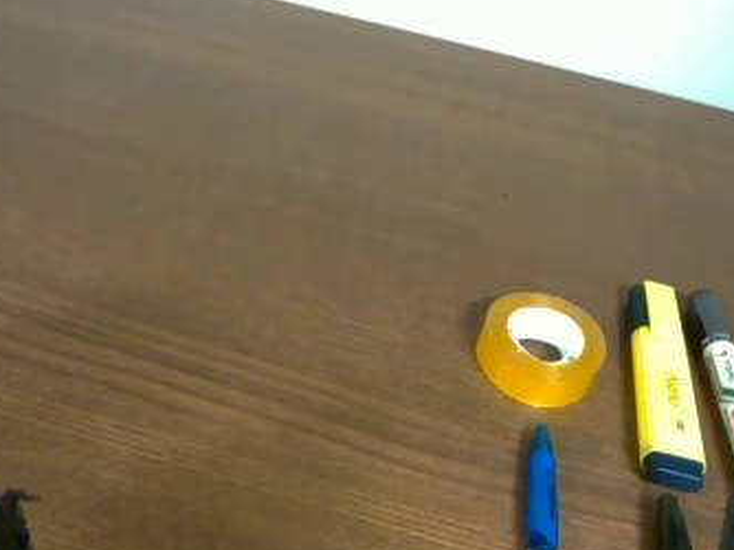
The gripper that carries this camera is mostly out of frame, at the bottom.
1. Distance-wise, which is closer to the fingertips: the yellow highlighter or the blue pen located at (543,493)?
blue pen
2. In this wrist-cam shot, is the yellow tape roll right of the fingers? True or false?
true
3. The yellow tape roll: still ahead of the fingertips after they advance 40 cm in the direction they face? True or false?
false
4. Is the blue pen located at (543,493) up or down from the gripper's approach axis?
down
